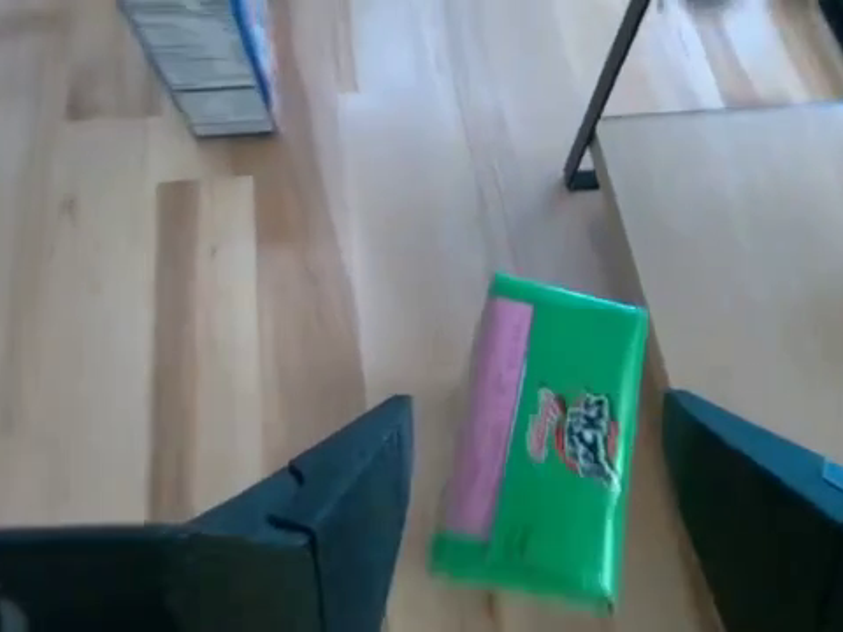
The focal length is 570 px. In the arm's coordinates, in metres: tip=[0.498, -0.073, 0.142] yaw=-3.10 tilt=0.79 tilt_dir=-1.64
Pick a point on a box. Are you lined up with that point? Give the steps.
Box: pixel (202, 35)
Going straight down, the gripper lands at: (528, 435)
Offset right in the image: about -0.118 m
Offset up in the image: about 0.164 m
Image right, in the arm's axes = (cos(yaw), sin(yaw)) = (cos(-3.10), sin(-3.10)) = (-0.999, -0.042)
Image up, in the arm's axes = (-sin(yaw), cos(yaw)) = (0.042, -0.999)
Move = offset right * image right + offset up * image up = -0.118 * (-0.999, -0.042) + 0.164 * (0.042, -0.999) = (0.125, -0.159) m
New position = tip + move = (0.498, -0.073) + (0.125, -0.159) = (0.623, -0.232) m
Distance to move = sqrt(0.125^2 + (-0.159)^2) = 0.202 m
Lined up (within 0.02 m)? 0.202 >= 0.02, so no
